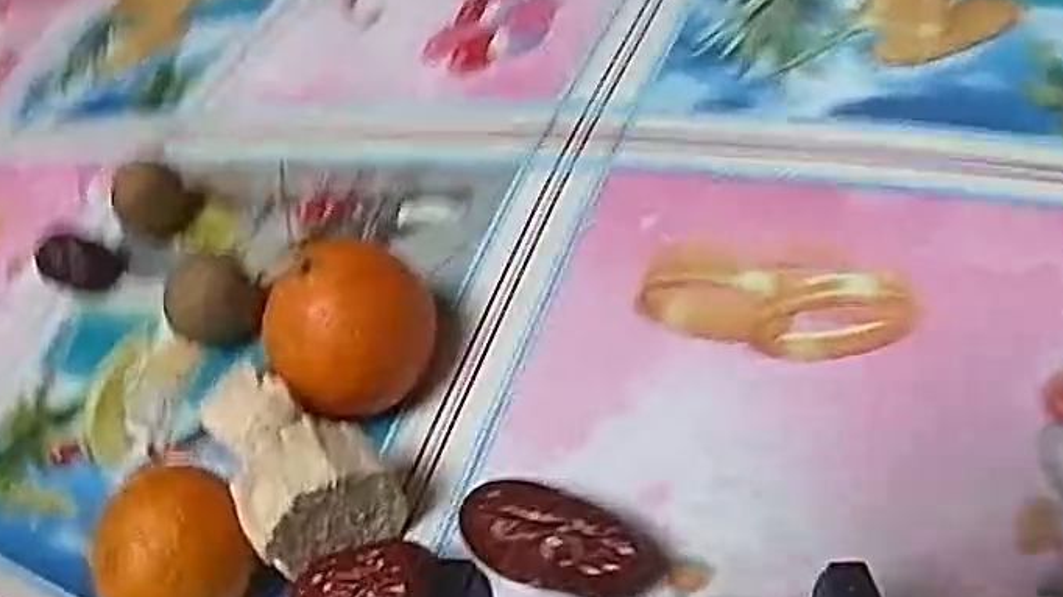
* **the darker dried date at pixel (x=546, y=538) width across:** 1.6cm.
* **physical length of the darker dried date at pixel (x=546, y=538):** 3.4cm.
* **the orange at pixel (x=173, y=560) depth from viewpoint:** 14.5cm.
